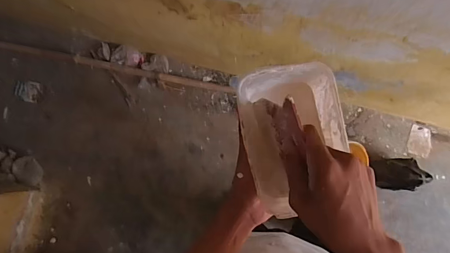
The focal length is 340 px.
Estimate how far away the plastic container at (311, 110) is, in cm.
40.8
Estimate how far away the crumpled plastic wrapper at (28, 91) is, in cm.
153.2
